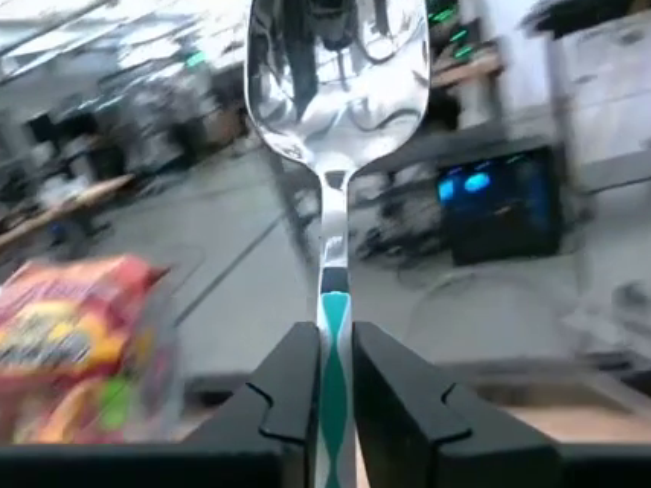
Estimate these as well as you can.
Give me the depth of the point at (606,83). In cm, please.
~301 cm

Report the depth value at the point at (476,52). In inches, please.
~93 in

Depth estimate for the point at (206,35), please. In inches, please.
~207 in

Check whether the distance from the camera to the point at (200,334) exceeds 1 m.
yes

